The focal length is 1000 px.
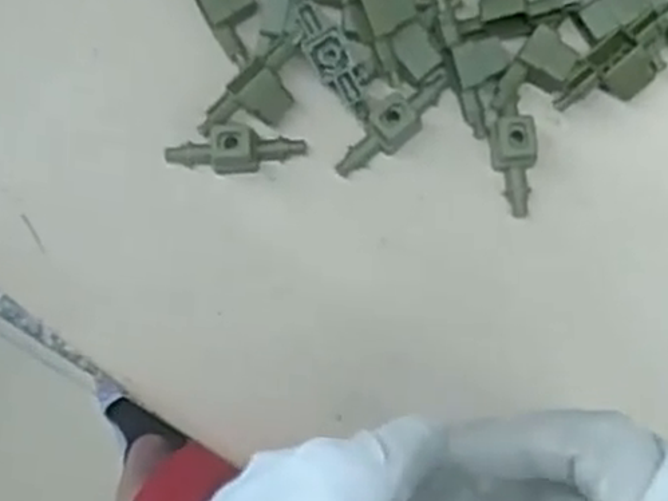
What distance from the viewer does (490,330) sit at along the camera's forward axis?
49.1 centimetres

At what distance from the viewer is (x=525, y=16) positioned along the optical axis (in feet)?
1.57

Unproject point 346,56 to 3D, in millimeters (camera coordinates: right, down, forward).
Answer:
(6, -94, 487)

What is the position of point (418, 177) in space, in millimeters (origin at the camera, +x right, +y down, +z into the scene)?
(41, -36, 494)

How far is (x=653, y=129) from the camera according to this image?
49.0 centimetres

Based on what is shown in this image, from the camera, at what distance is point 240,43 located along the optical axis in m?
0.50

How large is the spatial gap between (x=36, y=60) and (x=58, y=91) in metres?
0.02

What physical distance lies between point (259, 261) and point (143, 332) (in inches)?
2.64

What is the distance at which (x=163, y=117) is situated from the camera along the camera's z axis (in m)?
0.50

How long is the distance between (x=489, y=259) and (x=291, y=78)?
0.13 meters

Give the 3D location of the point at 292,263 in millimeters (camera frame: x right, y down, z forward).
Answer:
(-21, 6, 497)

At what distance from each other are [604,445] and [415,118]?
25.6cm

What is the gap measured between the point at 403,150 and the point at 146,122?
0.13 meters

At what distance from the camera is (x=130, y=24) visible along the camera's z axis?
0.51 metres

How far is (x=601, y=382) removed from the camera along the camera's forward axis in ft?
1.58

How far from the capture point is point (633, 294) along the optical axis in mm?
484

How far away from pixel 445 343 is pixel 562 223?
8.1 cm

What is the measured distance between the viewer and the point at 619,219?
486mm
